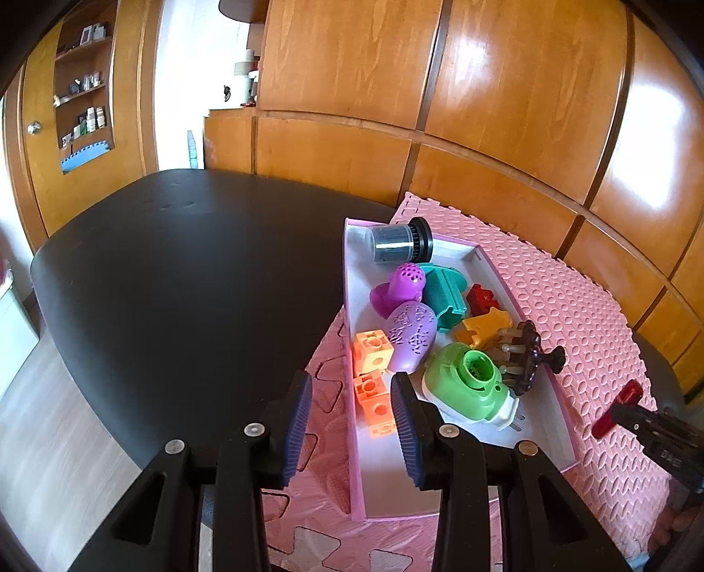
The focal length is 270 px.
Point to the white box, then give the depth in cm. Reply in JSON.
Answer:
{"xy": [564, 426], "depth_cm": 15.8}

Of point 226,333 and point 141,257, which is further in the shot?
point 141,257

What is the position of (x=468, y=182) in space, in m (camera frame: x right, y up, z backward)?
(0.232, 0.244, -0.456)

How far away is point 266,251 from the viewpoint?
1.129 feet

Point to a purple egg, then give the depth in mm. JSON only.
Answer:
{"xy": [412, 338], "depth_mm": 195}

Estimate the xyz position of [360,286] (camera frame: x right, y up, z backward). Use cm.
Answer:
(1.0, 2.0, -26.7)

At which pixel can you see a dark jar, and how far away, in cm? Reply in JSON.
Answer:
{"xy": [396, 242], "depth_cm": 27.4}

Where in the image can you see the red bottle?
(629,392)

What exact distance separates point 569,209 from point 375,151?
1.385ft

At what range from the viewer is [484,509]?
4.4 centimetres

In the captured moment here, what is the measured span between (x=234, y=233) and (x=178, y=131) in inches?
57.11

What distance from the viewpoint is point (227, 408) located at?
185 mm

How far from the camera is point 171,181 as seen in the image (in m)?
0.532

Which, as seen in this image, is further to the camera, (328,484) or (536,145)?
(536,145)

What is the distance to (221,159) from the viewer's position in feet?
1.997

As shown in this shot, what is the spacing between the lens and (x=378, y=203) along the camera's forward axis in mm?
515

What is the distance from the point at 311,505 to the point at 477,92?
1.963 feet

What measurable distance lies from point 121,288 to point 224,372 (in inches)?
8.50

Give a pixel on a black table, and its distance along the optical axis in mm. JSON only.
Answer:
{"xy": [176, 286], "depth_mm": 276}

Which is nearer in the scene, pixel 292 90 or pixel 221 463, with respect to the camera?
pixel 221 463

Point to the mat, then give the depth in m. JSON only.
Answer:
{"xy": [572, 308], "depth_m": 0.336}

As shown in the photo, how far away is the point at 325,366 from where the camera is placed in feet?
0.665

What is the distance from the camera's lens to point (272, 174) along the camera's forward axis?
592 millimetres
